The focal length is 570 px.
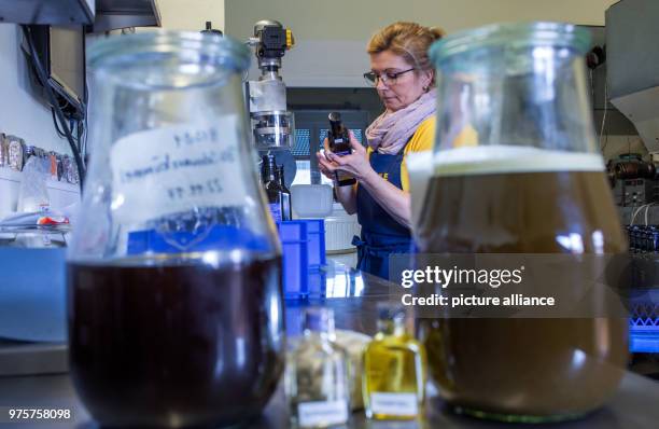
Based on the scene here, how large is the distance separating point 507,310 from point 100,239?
0.26 meters

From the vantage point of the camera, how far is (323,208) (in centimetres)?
432

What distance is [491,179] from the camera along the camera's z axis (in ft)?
1.08

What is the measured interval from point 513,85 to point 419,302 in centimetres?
16

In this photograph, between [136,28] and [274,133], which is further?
[136,28]

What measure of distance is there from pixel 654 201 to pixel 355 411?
3.79m

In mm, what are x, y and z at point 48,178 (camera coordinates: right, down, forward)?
(-776, -100, 1568)

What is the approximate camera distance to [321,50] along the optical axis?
4242 mm

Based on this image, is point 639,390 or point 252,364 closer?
point 252,364

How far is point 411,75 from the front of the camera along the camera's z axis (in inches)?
76.7

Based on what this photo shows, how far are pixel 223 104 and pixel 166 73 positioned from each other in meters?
0.04

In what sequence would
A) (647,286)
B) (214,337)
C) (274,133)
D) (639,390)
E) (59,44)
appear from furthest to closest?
(647,286)
(59,44)
(274,133)
(639,390)
(214,337)

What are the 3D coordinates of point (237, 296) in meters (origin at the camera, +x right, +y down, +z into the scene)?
(-0.05, 0.05, 0.32)

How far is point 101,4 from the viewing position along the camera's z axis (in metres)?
1.88

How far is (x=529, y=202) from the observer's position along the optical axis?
0.32 m

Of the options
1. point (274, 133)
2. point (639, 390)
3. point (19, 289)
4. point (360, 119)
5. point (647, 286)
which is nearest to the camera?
point (639, 390)

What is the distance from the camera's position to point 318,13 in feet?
13.8

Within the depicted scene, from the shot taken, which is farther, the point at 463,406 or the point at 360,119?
the point at 360,119

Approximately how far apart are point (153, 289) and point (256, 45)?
125cm

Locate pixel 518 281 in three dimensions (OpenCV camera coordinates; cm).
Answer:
(12, 4, 36)

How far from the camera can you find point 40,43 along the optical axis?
4.66ft

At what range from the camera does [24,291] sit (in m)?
0.55

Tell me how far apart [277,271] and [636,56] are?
12.6 ft
